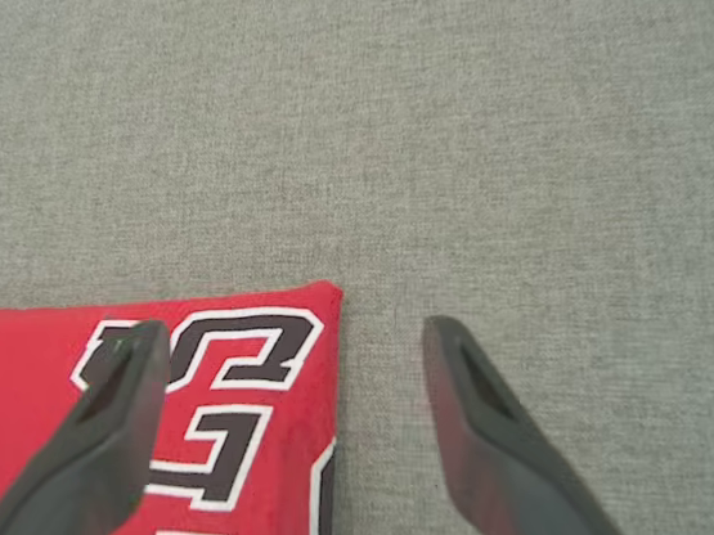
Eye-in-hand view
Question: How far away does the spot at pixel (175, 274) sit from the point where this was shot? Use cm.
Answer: 20.8 centimeters

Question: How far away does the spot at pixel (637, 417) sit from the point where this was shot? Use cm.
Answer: 17.3 centimeters

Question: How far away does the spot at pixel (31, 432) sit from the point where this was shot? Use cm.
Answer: 17.4 centimeters

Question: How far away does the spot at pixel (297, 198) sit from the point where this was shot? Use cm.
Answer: 20.9 centimeters

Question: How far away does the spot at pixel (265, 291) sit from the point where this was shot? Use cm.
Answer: 20.0 centimeters

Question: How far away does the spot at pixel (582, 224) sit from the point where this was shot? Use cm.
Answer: 19.1 centimeters

